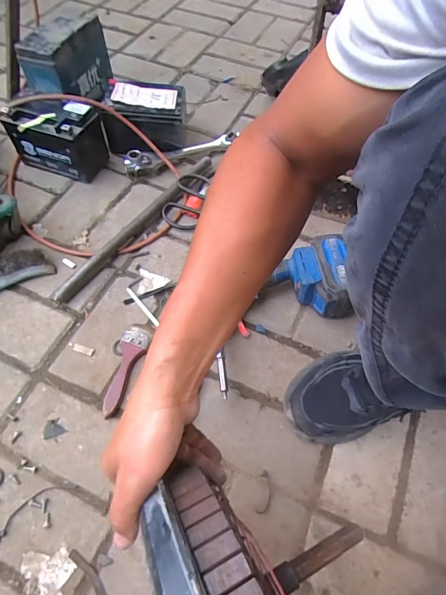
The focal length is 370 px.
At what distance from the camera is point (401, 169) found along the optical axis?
139 mm

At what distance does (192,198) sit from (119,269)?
0.181 meters

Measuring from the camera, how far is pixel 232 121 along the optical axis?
83.3 centimetres

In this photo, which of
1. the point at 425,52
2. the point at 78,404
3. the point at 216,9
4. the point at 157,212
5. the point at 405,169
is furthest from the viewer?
the point at 216,9

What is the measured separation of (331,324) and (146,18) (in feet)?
3.229

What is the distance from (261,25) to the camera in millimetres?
1018

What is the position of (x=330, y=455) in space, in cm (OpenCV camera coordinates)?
(13.9, 20.4, 46.8)

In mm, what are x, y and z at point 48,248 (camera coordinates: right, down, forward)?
(-286, -79, 624)

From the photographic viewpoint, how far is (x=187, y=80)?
87.6cm

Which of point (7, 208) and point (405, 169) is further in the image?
point (7, 208)

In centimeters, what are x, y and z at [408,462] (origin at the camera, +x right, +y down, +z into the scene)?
(23.9, 21.3, 46.4)

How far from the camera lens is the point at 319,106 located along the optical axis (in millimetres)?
241

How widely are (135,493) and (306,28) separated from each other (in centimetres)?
117.9

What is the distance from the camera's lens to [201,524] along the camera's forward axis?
0.736 ft

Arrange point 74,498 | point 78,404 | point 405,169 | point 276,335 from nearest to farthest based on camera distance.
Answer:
point 405,169 → point 74,498 → point 78,404 → point 276,335

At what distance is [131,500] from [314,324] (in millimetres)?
388

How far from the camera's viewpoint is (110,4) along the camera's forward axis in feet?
3.428

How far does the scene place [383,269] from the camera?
0.155 m

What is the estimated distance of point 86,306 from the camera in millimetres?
583

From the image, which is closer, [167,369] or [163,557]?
[163,557]

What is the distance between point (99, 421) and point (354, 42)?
0.478m

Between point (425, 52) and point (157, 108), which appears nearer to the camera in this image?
point (425, 52)

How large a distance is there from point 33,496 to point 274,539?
0.288 metres
